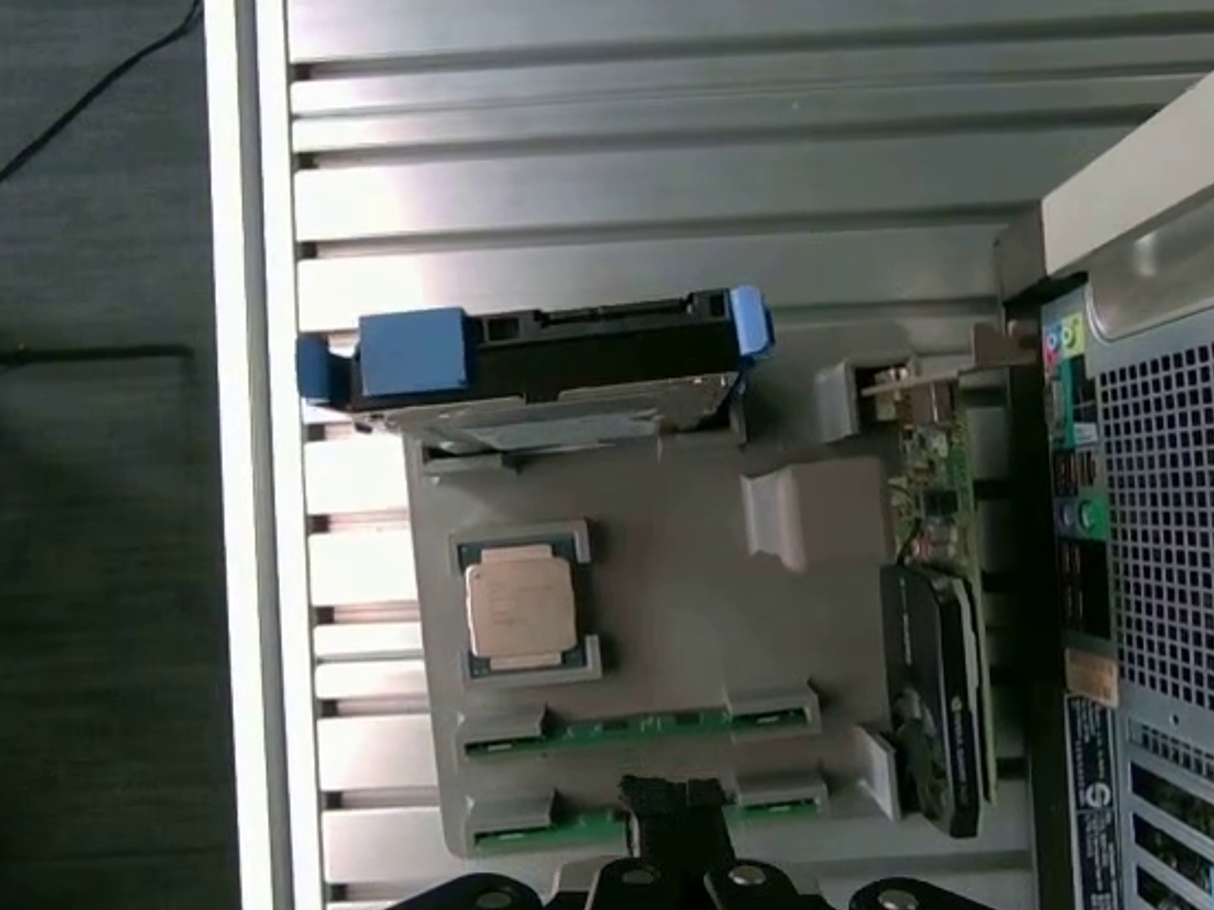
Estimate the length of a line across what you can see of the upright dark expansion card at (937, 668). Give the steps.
Physical size ≈ 15.5 cm
Endpoints: (920, 383), (948, 831)
Apparent size = √((948 - 920)² + (831 - 383)²) = 449 px
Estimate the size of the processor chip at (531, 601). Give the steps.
Physical size ≈ 4.5 cm
Endpoints: (466, 610), (575, 596)
Apparent size = √((575 - 466)² + (610 - 596)²) = 110 px
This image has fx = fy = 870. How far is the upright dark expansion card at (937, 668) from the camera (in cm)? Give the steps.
Distance = focal length × physical size / apparent size = 870 × 15.5 / 449 = 30.0 cm
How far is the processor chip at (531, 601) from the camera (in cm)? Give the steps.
Distance = focal length × physical size / apparent size = 870 × 4.5 / 110 = 35.6 cm
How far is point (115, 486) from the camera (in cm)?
123.5
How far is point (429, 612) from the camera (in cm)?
36.8
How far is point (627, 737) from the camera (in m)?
0.345
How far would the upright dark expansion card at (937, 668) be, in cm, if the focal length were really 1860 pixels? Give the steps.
Distance = focal length × physical size / apparent size = 1860 × 15.5 / 449 = 64.2 cm
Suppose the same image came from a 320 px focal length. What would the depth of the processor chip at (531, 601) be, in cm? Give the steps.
Distance = focal length × physical size / apparent size = 320 × 4.5 / 110 = 13.1 cm
